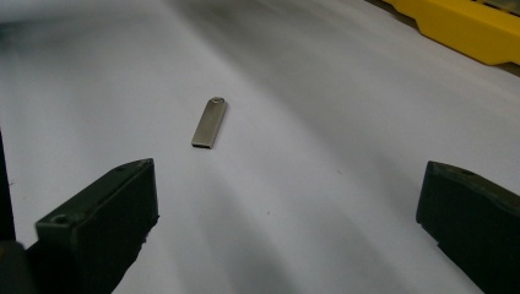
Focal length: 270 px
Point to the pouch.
not in this picture

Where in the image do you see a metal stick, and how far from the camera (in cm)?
209,123, 16.8 cm

